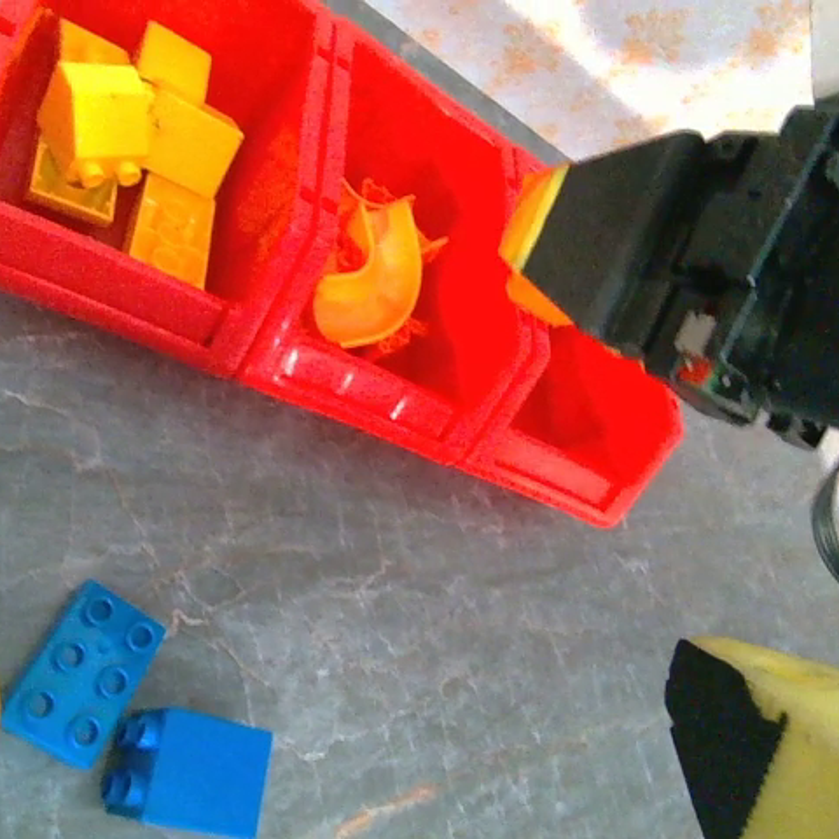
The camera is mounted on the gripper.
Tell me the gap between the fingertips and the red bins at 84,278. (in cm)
19
